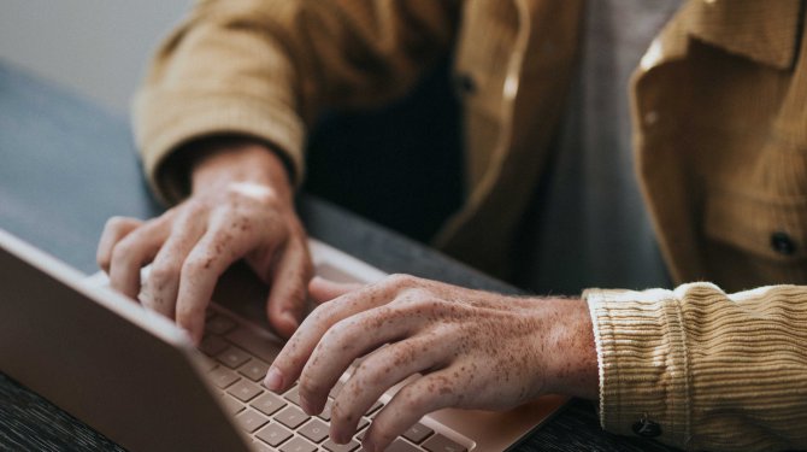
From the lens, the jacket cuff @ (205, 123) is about 40.6 inches away.
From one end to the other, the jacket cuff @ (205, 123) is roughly 4.9 inches.
